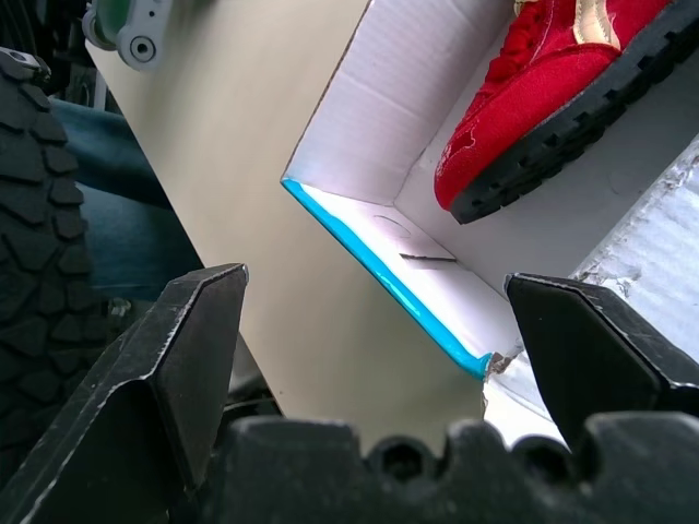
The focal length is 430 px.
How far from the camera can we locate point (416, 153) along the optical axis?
0.229 metres

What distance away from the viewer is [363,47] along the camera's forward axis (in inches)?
6.84

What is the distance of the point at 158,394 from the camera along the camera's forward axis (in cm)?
5.8

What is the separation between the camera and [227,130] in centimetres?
34.0

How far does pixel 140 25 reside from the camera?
0.359 m

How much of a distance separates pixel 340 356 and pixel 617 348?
177mm

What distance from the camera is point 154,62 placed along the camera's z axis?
380mm

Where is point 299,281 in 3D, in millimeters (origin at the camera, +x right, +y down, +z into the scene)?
(-27, 12, 262)

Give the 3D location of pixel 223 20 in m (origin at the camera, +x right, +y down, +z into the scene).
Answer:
(-0.102, -0.203, 0.360)

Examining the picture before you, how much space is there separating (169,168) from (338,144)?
260 millimetres

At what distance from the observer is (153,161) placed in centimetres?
42.2

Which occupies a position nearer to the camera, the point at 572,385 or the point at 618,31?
the point at 572,385

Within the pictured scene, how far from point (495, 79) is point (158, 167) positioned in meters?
0.341

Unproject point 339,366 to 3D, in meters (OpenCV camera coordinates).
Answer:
(-0.003, 0.056, 0.233)

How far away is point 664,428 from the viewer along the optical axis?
5.2 centimetres

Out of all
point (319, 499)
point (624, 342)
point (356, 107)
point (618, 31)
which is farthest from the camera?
point (356, 107)

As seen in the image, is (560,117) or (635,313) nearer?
(635,313)

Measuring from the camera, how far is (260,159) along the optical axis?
12.19 inches

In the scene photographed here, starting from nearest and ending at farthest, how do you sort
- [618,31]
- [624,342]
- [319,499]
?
[319,499] < [624,342] < [618,31]

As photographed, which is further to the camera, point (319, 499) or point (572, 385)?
point (572, 385)

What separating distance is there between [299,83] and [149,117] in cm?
22.7

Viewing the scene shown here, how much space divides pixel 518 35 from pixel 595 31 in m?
0.031

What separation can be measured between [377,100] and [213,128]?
206mm
